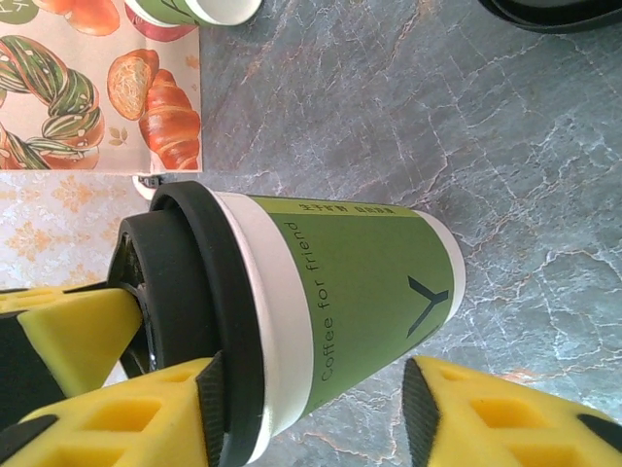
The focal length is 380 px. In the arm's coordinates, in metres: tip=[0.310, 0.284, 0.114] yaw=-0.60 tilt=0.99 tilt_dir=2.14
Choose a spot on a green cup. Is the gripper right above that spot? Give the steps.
Green cup: at (369, 292)
Where the gripper would land: (518, 301)
Offset right in the picture ~ -0.013 m
Offset up in the picture ~ 0.013 m
Picture right, in the arm's axes = (cos(yaw), sin(yaw)) = (cos(-0.60), sin(-0.60)) = (0.825, -0.565)
Picture up, in the arm's axes = (-sin(yaw), cos(yaw)) = (0.565, 0.825)
Move = offset right * picture right + offset up * picture up = -0.013 * (0.825, -0.565) + 0.013 * (0.565, 0.825) = (-0.003, 0.018) m
New position = tip + move = (0.310, 0.284) + (-0.003, 0.018) = (0.307, 0.302) m
Length of the move = sqrt((-0.003)**2 + 0.018**2) = 0.018 m
Lined up (within 0.02 m)? 0.018 < 0.02, so yes
